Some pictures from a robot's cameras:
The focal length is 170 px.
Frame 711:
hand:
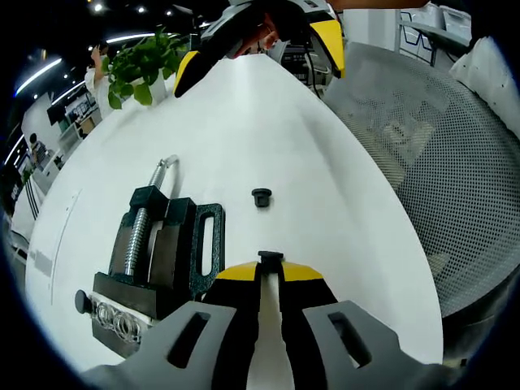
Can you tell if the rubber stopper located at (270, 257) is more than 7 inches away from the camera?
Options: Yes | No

No

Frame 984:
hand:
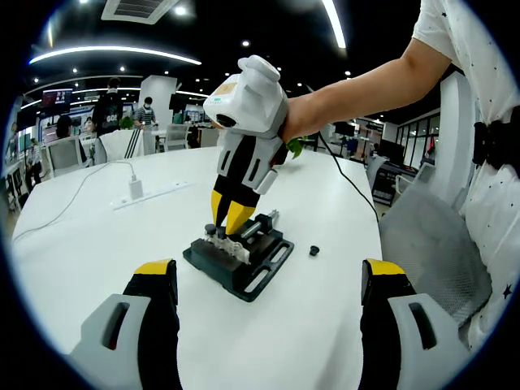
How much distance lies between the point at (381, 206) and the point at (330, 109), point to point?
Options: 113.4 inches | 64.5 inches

113.4 inches

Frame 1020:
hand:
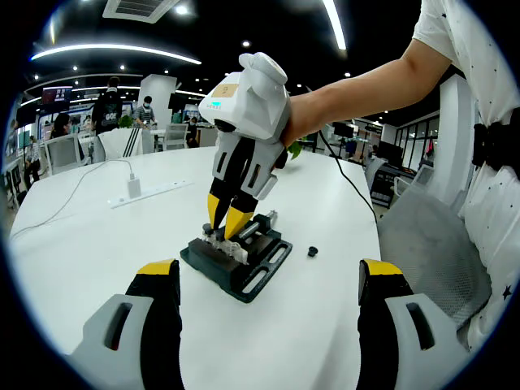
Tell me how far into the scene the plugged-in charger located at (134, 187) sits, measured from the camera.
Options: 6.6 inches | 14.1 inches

14.1 inches

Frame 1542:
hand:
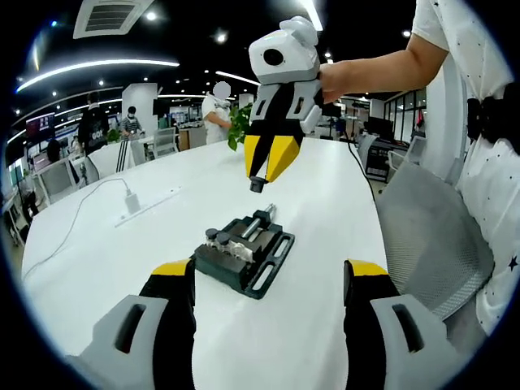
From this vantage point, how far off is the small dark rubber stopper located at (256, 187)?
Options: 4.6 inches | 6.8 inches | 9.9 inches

6.8 inches

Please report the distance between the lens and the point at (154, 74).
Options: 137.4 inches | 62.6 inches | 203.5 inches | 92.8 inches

137.4 inches

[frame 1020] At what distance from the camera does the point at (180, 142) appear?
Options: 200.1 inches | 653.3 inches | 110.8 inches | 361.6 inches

110.8 inches

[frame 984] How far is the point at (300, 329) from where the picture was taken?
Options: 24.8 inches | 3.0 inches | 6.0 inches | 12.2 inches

6.0 inches

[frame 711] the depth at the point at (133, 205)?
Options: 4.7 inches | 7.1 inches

4.7 inches

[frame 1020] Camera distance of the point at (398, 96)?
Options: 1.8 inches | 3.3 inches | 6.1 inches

6.1 inches

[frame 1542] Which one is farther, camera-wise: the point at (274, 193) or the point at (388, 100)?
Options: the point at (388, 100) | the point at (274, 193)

the point at (388, 100)

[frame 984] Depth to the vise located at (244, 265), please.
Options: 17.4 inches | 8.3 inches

8.3 inches

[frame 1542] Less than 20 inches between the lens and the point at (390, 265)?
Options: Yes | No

Yes

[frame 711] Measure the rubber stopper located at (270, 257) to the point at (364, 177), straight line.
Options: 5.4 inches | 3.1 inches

5.4 inches

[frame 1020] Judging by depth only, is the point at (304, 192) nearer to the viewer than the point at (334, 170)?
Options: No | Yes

Yes

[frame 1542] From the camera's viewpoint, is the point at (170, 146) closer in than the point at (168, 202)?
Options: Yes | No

No

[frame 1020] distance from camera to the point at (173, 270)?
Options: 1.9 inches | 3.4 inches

3.4 inches

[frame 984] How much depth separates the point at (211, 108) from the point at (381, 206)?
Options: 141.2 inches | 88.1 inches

88.1 inches

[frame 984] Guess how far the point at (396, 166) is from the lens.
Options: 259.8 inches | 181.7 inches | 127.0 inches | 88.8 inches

88.8 inches

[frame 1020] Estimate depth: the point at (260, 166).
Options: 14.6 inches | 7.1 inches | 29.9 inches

7.1 inches

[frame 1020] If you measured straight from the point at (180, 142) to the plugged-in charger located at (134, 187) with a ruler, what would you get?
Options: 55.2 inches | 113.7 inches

113.7 inches

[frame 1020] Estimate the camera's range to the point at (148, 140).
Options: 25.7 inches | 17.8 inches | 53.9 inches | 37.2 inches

37.2 inches

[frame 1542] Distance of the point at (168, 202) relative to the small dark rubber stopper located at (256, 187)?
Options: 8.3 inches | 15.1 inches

15.1 inches

